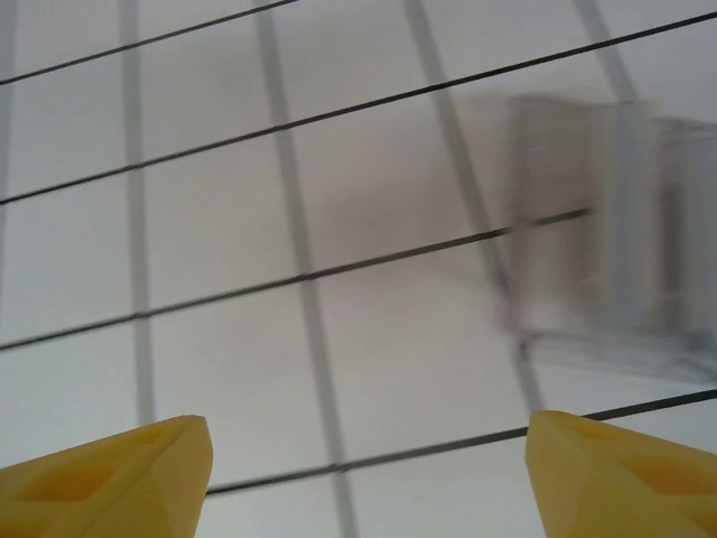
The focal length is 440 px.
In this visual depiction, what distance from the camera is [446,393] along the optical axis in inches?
8.67

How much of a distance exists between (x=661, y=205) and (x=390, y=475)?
196 millimetres

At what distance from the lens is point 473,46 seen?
0.896 feet

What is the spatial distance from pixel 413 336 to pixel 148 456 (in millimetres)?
171

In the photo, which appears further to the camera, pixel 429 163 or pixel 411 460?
pixel 429 163

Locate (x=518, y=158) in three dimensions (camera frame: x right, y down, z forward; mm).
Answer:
(90, -65, 249)

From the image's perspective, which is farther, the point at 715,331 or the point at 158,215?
the point at 158,215

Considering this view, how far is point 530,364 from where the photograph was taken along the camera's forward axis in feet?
0.716

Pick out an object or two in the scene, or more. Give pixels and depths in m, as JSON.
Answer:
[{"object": "translucent packet", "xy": [604, 225], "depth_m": 0.231}]

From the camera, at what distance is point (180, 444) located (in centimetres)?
8.0

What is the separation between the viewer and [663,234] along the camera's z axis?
224 millimetres

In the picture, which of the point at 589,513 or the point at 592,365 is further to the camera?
the point at 592,365

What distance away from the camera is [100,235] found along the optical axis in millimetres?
274

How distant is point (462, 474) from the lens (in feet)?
0.686

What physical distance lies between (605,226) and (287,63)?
0.715 feet

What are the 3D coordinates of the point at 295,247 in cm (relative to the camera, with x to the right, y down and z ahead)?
(-3.6, -1.5, 25.3)

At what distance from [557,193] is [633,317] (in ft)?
0.245

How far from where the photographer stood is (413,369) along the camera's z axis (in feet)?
0.740
